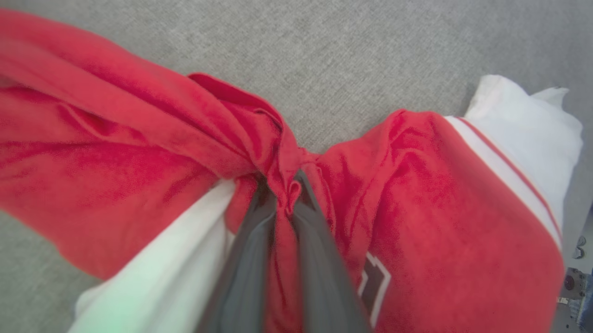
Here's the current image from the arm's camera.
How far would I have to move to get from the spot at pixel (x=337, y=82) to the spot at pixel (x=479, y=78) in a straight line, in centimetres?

Roughly 9.8cm in a straight line.

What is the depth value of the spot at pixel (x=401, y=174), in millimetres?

The camera is 104mm from the spot at pixel (x=401, y=174).

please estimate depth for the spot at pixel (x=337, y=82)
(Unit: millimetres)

Approximately 123mm.

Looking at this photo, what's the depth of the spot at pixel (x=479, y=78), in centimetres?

Estimated at 14.0cm.

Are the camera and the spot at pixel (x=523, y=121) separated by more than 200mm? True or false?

False

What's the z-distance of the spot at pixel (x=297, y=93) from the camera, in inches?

Somewhere near 4.7in.

